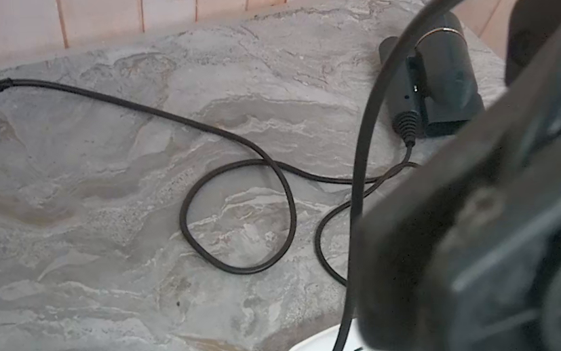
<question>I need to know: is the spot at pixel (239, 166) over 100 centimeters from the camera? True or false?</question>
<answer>False.</answer>
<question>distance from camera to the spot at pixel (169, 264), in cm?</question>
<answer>Around 34.0 centimeters.</answer>
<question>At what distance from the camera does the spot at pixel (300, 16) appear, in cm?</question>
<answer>Around 59.0 centimeters.</answer>
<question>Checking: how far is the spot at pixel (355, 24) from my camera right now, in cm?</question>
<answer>Around 61.4 centimeters.</answer>
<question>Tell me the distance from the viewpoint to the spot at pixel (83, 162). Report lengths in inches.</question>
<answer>Around 15.0 inches.</answer>
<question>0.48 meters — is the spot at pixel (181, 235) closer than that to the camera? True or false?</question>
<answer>True.</answer>
